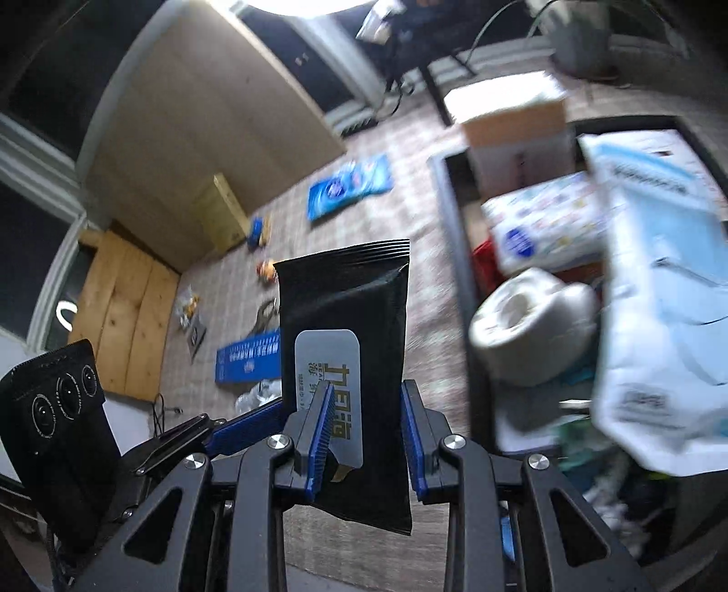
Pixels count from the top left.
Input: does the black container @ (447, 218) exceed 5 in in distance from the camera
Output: Yes
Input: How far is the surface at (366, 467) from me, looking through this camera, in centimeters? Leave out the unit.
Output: 12.0
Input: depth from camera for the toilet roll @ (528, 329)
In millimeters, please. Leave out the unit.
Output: 112
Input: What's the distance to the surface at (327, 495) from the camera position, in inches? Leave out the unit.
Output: 4.8
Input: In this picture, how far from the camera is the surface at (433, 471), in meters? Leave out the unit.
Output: 0.074
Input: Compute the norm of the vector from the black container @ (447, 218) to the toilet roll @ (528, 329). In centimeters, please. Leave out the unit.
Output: 12.2
